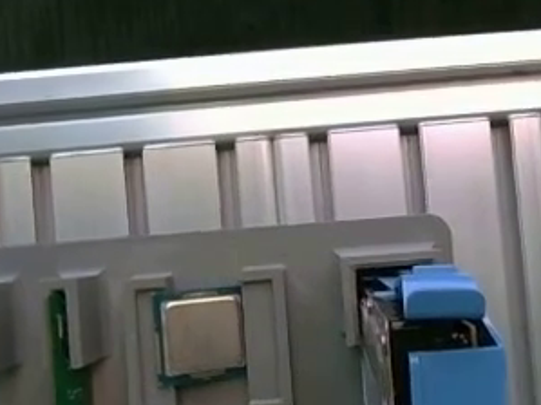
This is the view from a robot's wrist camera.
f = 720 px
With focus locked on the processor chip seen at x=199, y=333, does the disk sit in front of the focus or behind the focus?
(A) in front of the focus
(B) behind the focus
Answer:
A
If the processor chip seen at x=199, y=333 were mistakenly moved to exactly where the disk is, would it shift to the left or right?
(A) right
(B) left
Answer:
A
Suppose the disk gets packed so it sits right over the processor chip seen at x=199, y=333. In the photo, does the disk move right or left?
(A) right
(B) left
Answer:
B
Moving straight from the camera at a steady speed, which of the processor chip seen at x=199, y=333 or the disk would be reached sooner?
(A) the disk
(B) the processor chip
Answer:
A
